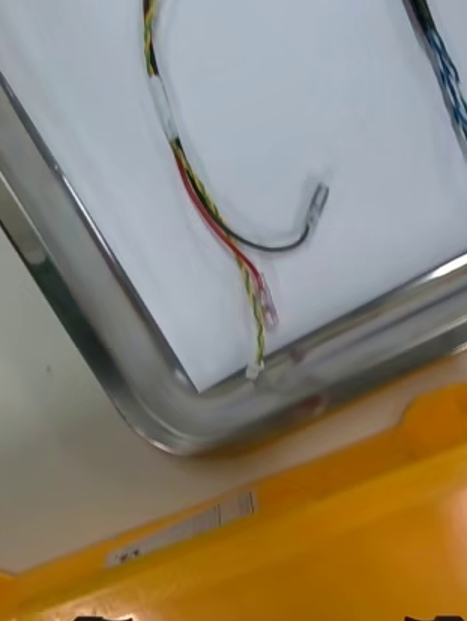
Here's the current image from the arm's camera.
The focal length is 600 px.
The depth of the point at (430,78) is 23 cm.
In this image, the depth of the point at (316,68) is roughly 23 cm.
As for the point at (122,368) and the point at (367,569), the farther away is the point at (367,569).
The range from the camera to the metal tray at (416,317) is 23 cm.
Depth-wise, the point at (119,522) exceeds the point at (458,128) by 6 cm.
The z-distance from the camera to the point at (150,26) is 23 cm.
The real-world distance between the metal tray at (416,317) and the point at (430,78) is approximately 9 cm.
